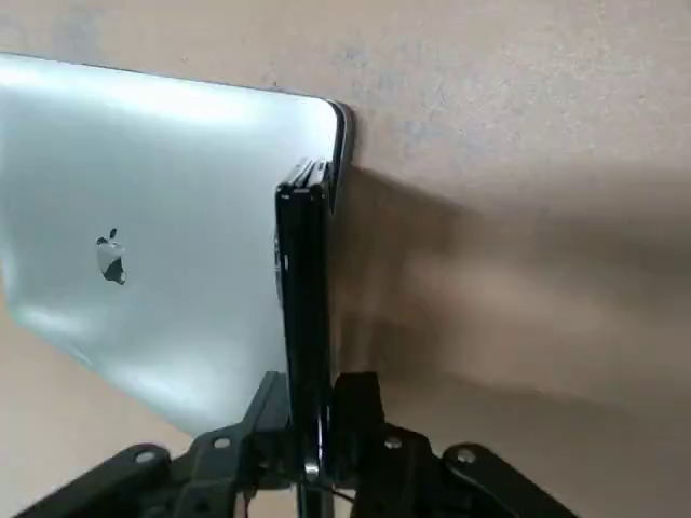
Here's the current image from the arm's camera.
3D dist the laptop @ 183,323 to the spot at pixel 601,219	21 centimeters.
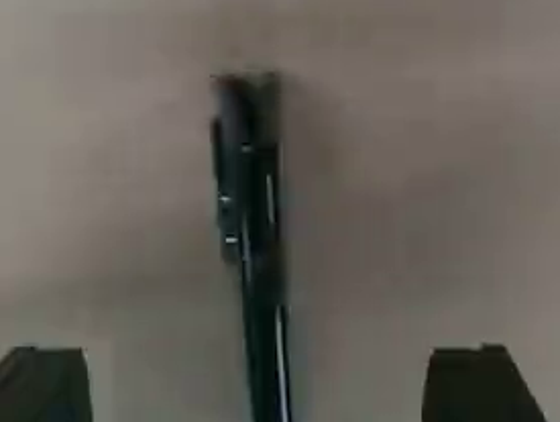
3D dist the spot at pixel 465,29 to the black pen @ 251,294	12 centimeters.
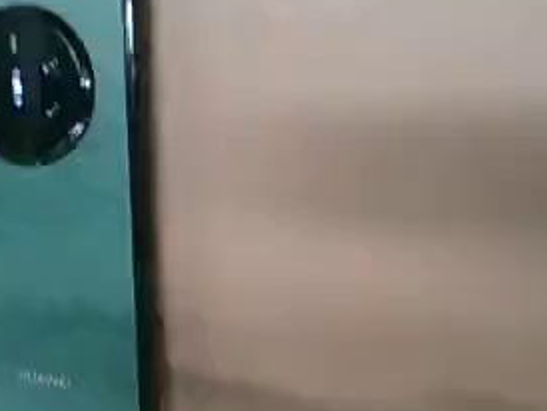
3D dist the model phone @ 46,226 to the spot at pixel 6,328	4 centimeters.
